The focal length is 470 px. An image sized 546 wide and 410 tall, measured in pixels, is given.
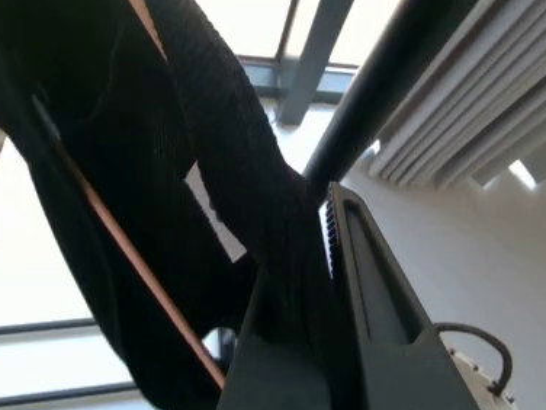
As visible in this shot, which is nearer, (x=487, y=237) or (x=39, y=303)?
(x=39, y=303)

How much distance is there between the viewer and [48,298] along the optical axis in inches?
32.91

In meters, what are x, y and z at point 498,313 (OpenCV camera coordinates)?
(0.599, 0.287, 1.226)

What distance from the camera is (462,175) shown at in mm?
1239

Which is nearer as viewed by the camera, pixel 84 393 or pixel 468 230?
pixel 84 393

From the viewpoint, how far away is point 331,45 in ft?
3.465

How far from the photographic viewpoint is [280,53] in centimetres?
121.7

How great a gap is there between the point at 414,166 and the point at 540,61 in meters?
0.406

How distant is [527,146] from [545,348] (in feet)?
1.790

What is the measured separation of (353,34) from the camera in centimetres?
114.2

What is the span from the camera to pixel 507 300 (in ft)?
4.073

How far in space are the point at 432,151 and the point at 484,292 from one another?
42.2 centimetres

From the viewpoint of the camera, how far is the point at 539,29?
0.760m

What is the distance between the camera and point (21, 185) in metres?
0.882

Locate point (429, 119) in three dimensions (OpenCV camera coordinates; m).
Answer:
(0.343, -0.187, 1.027)

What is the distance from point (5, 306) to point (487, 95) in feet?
3.180

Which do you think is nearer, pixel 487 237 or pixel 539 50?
pixel 539 50

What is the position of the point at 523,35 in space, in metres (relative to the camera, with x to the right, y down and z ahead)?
(0.421, -0.285, 0.780)

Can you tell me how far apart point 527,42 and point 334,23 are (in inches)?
14.92

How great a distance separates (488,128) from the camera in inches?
41.48

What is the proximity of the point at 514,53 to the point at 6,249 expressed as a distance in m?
0.958
